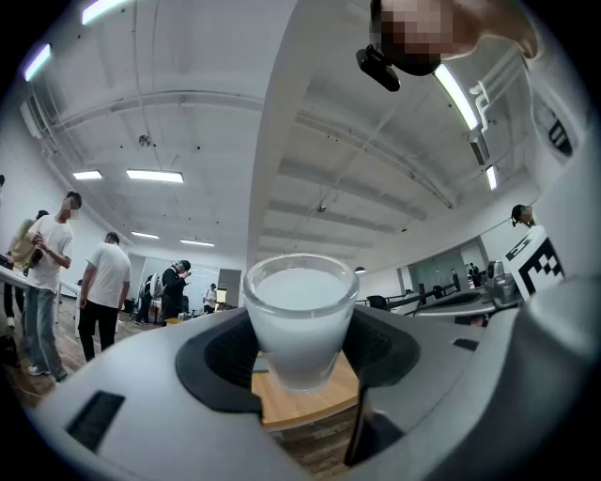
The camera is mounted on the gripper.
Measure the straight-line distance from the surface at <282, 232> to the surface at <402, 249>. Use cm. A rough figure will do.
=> 535 cm
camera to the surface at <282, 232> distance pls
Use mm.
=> 5522 mm
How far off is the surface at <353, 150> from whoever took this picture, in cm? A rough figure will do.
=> 242 cm
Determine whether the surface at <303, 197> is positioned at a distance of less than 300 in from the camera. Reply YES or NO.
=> YES
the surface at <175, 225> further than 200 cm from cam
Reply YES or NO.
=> YES
